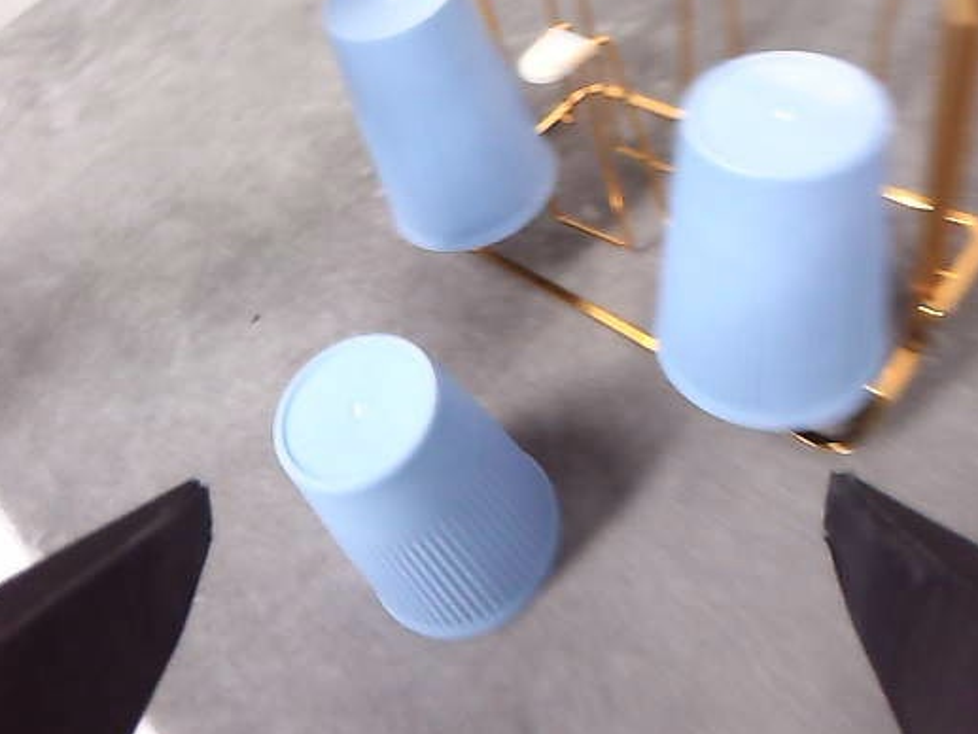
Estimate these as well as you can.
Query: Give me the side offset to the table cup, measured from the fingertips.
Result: Left: 31 millimeters.
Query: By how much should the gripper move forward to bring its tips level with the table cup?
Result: 117 millimeters.
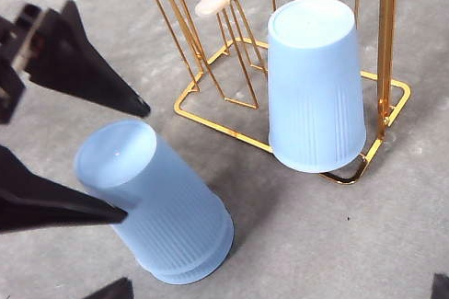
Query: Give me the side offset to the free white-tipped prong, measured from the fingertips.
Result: Left: 53 millimeters.
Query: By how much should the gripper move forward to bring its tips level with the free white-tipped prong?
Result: 227 millimeters.
